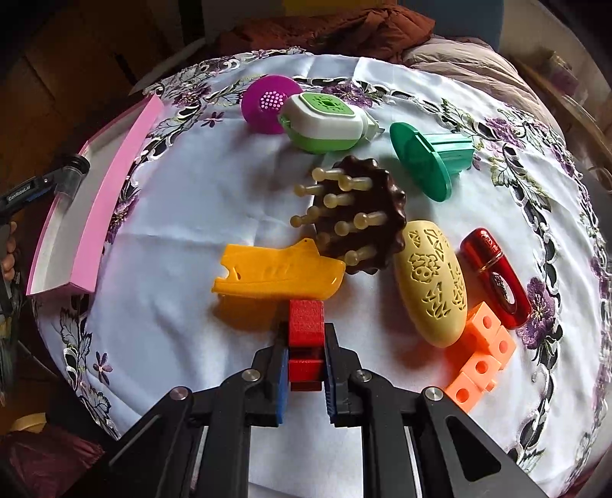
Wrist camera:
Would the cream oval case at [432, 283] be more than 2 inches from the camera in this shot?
Yes
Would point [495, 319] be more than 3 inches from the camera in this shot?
Yes
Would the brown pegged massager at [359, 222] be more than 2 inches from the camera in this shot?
Yes
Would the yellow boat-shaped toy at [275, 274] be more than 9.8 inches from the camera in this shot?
No
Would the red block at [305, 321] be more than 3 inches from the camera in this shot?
Yes
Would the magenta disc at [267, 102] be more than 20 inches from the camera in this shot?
No
